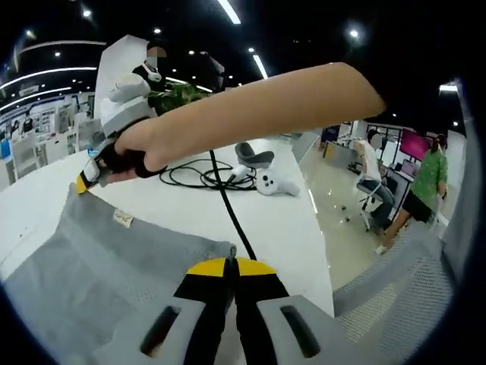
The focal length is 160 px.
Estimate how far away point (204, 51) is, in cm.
305.5
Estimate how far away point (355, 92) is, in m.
0.095
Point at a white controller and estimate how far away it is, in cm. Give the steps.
Position in the image: (269, 184)
Edges: (256, 181), (293, 182)
Apparent span = sqrt((293 - 256)**2 + (182 - 181)**2) = 37 px
True span ~ 11.2 cm
Distance = focal length * true span / apparent span = 160 * 11.2 / 37 = 48.4 cm
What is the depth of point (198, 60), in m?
3.443
